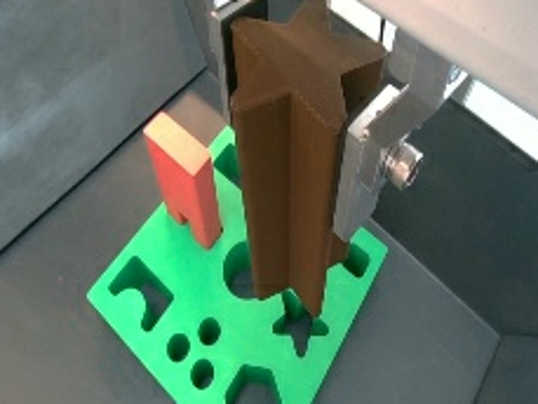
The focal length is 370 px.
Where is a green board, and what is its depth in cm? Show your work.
Position in the image: (184, 311)
Edges: (137, 234), (326, 373)
Apparent size = √((326 − 137)² + (373 − 234)²) = 235 px
Actual size ≈ 22.9 cm
Distance from the camera = focal length × actual size / apparent size = 370 × 22.9 / 235 = 36.1 cm
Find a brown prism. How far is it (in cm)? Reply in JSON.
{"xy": [299, 81], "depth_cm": 11.8}
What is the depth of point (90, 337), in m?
0.406
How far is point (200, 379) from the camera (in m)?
0.377
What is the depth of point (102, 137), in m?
0.493
